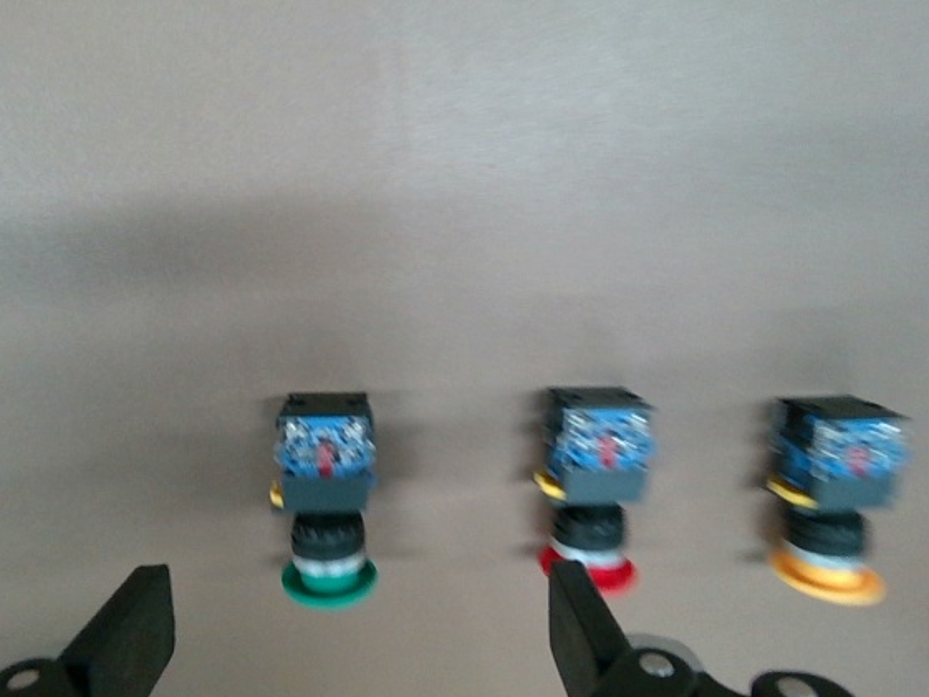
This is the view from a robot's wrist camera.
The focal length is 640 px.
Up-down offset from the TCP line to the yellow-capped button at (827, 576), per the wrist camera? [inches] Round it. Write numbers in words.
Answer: Two inches down
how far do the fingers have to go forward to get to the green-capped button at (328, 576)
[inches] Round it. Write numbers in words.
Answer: Three inches
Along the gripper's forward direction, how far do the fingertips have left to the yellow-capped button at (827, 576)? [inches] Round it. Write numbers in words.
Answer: Three inches
